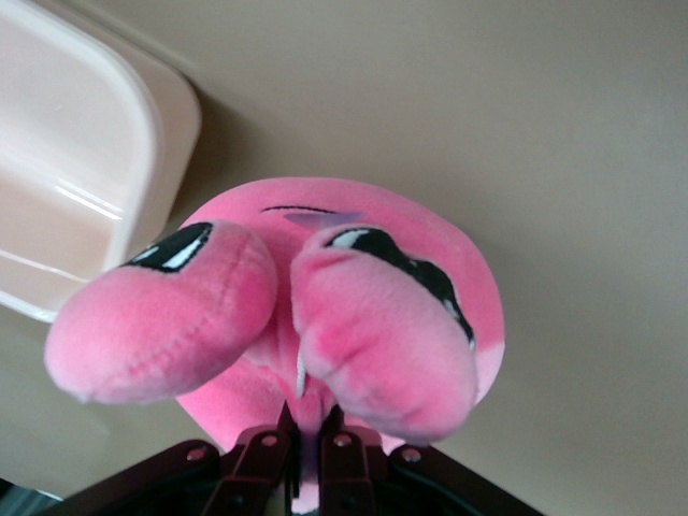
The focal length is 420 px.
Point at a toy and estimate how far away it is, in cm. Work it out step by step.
Pixel: (316, 295)
Edges: (146, 249), (467, 412)
Size in the image = √((467 - 146)² + (412 - 249)²) = 360 px
True size ≈ 8.9 cm
Distance from the camera = focal length · true size / size in the image = 420 · 8.9 / 360 = 10.4 cm
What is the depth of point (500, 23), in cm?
35.0
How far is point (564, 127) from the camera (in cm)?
38.0
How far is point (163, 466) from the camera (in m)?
0.106
